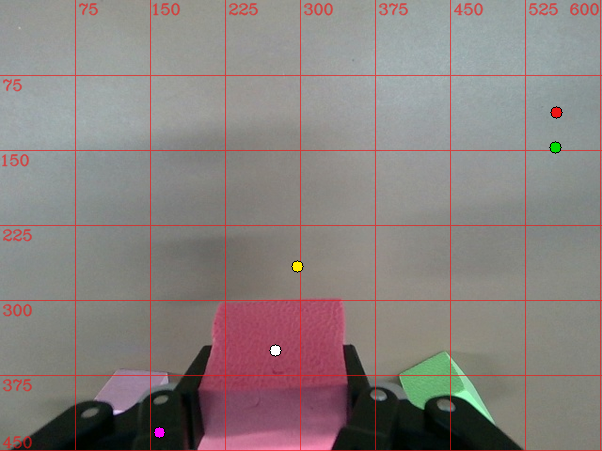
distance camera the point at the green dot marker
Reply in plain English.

12.7 inches from the camera.

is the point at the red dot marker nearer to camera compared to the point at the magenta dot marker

No.

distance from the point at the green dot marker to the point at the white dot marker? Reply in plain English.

Looks like 12.7 inches.

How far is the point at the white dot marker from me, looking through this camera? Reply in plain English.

Approximately 5.6 inches.

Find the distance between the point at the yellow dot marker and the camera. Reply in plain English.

That's 14.6 inches.

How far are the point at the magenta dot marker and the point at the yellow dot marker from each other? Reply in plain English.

I get 11.1 inches.

